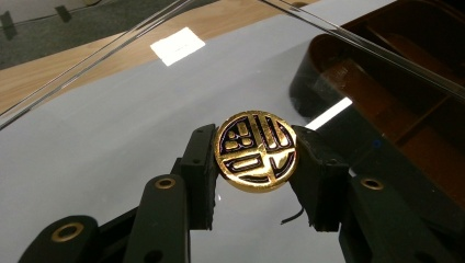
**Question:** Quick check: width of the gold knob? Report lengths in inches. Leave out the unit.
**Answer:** 1.2

